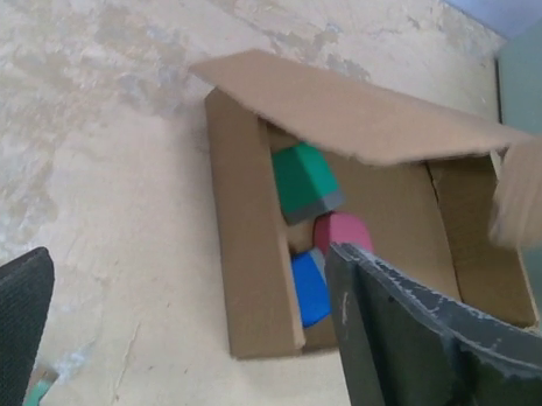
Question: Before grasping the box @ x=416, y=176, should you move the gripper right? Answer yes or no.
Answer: yes

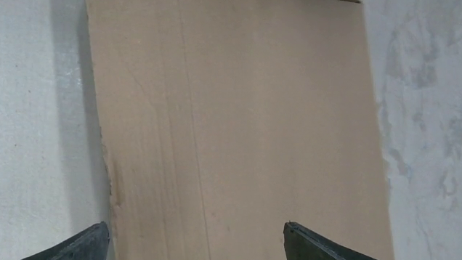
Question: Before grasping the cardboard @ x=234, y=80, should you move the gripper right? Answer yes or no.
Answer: yes

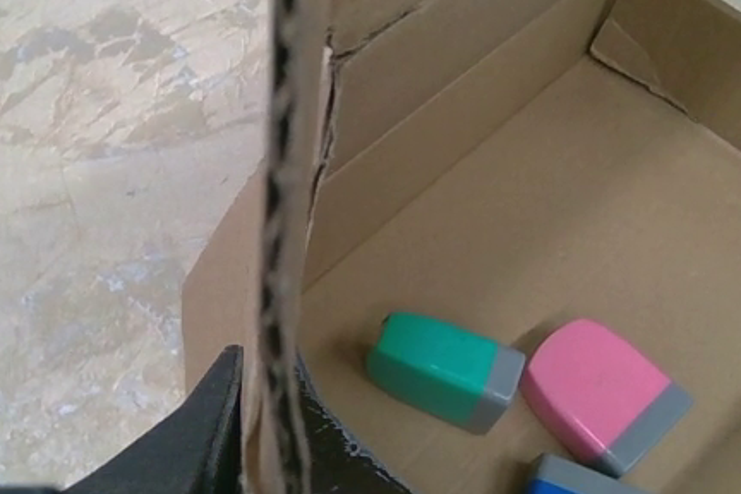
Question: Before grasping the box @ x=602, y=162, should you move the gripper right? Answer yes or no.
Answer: yes

